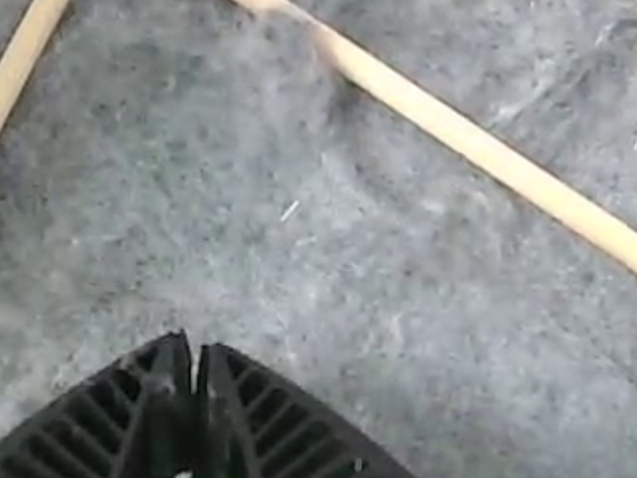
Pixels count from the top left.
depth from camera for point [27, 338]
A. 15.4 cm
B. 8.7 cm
A
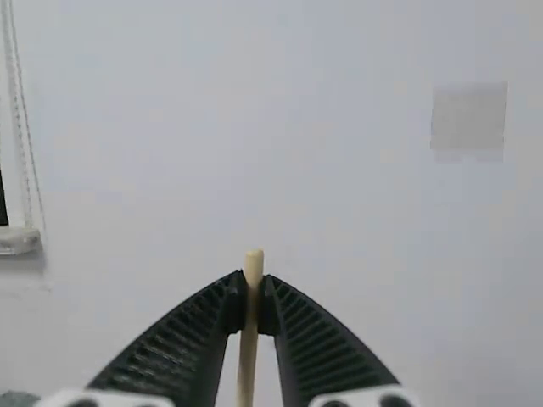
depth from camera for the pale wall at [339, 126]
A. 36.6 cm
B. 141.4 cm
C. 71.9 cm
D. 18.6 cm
A
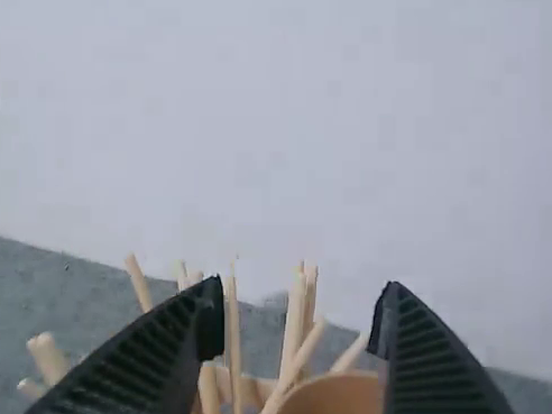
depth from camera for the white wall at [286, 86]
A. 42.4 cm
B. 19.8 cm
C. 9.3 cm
A
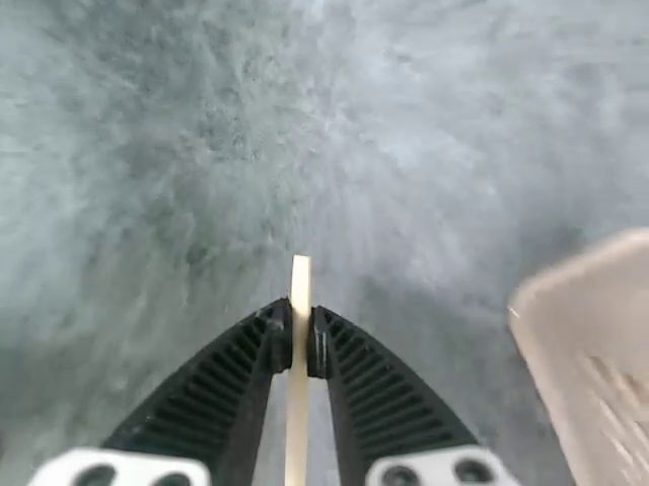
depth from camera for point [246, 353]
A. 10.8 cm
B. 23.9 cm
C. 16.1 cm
A
